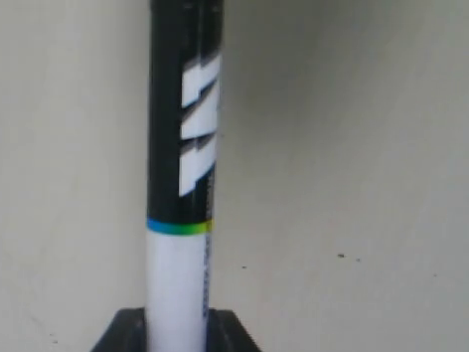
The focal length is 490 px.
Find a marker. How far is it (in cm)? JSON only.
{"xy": [187, 27], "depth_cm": 8.8}
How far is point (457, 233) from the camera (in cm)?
16.2
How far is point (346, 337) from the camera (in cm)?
19.3
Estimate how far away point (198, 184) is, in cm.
9.6
